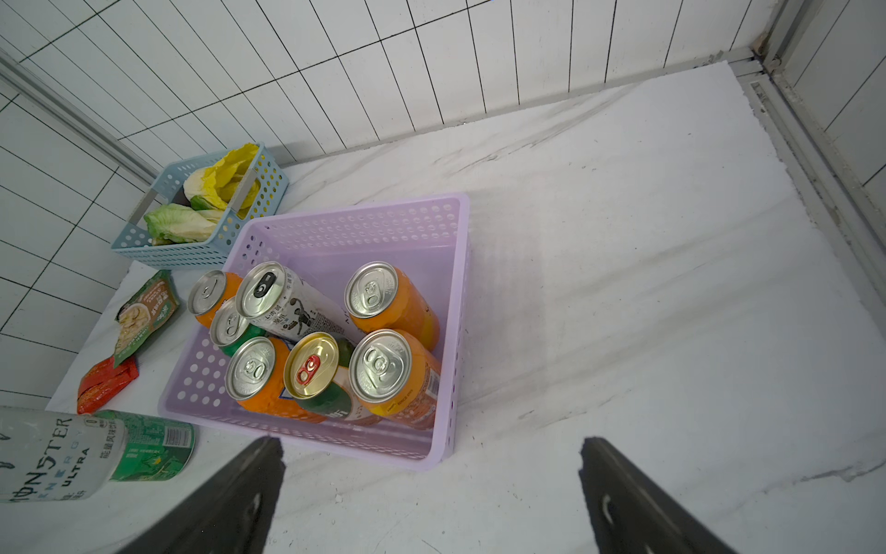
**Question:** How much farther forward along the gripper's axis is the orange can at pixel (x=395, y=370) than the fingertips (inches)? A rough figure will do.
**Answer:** Approx. 5 inches.

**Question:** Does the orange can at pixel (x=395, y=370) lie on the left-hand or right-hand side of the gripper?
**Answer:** Pretty sure it's left.

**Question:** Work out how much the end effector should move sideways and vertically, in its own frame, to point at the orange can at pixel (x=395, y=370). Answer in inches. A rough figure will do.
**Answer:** It's 1 inch to the left and 3 inches down.

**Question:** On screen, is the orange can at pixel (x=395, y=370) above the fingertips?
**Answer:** Yes.

